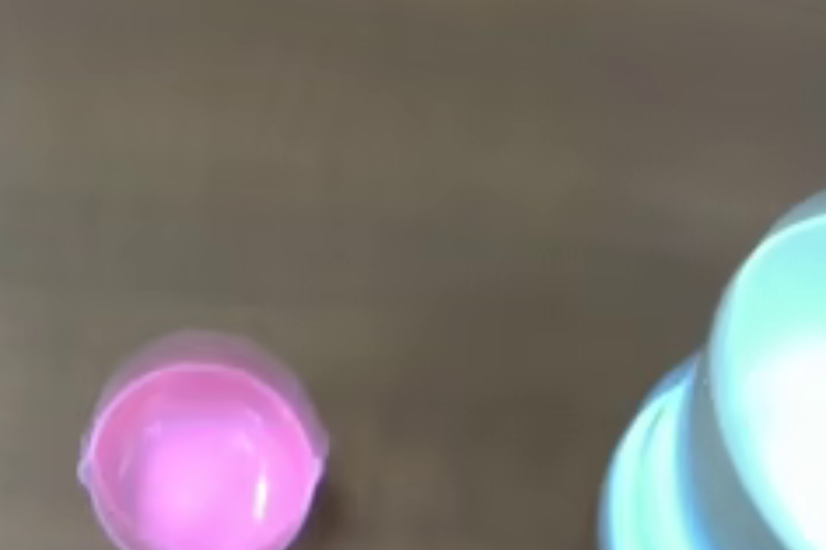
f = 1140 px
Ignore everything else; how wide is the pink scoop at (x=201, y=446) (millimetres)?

78 millimetres wide.

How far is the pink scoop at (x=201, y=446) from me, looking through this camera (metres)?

It's 0.398 metres away.

